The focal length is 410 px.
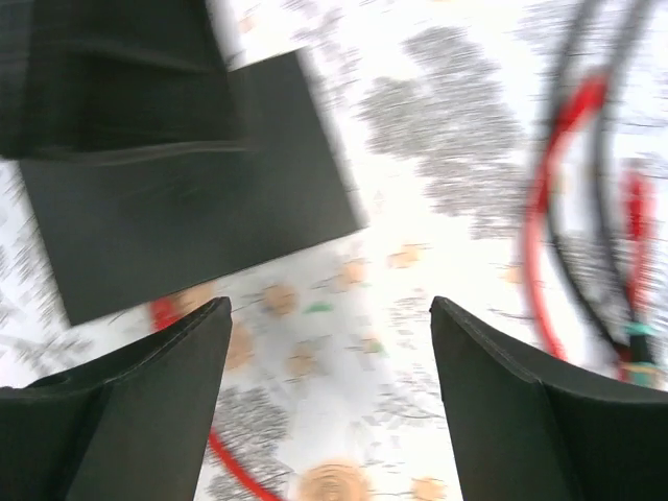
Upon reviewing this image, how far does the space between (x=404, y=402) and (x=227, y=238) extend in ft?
0.442

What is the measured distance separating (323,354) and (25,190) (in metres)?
0.175

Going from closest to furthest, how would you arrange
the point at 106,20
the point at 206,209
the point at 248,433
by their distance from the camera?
1. the point at 106,20
2. the point at 206,209
3. the point at 248,433

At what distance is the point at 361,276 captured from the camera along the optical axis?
0.770ft

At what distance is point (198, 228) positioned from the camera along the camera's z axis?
206 mm

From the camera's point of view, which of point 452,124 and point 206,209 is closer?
point 206,209

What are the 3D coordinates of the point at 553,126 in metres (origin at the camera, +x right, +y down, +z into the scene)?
(0.130, -0.076, 0.241)

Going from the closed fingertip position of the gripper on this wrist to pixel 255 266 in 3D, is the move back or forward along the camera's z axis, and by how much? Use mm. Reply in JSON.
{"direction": "forward", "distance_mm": 62}

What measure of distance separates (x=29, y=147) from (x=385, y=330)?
0.192 m

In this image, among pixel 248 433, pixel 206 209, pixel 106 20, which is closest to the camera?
pixel 106 20

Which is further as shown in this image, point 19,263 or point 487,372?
point 19,263

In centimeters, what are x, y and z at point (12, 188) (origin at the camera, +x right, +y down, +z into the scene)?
(-18.1, -3.7, 22.7)

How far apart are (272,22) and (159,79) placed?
0.533 ft

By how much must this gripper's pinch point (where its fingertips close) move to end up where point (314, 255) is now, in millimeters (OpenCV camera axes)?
(-10, -19, 84)

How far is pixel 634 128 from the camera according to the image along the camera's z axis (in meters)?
0.245

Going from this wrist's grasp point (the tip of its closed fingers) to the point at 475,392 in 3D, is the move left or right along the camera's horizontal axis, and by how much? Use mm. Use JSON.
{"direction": "right", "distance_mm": 37}

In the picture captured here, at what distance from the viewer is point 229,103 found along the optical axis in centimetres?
12.8

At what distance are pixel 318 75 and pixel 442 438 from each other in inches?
8.70

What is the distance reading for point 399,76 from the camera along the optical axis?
0.239 m

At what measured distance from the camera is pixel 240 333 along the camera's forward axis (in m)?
0.231

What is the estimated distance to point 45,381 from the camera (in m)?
0.074

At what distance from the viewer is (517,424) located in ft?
0.260

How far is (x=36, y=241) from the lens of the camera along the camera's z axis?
0.227 metres

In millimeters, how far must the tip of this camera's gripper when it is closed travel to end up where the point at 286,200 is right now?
79

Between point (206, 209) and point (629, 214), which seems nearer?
point (206, 209)

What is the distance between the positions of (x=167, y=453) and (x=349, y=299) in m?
0.149

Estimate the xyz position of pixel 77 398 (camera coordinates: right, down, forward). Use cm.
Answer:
(-3.9, 2.2, 6.1)
